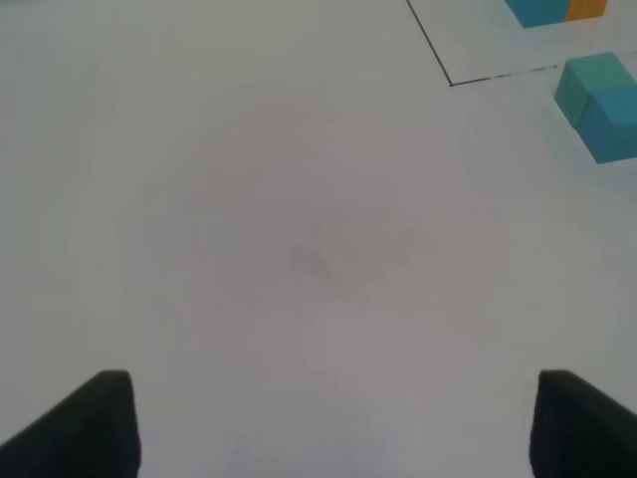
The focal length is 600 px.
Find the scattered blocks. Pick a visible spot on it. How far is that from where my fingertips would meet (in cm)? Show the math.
Where the fingertips would meet: pixel (340, 389), depth ≈ 12.4 cm
Scattered blocks: pixel (602, 106), depth ≈ 45.9 cm
Forward = object depth − fingertip depth = 45.9 − 12.4 = 33.5 cm
Right of the fingertips ≈ 20.6 cm
Down from the fingertips ≈ -13.3 cm
Straight-line distance = √(forward² + right² + down²) = √(33.5² + 20.6² + (-13.3)²) = 41.5 cm
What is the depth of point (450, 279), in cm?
41.0
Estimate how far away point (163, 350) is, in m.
0.381
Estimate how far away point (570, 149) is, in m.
0.483
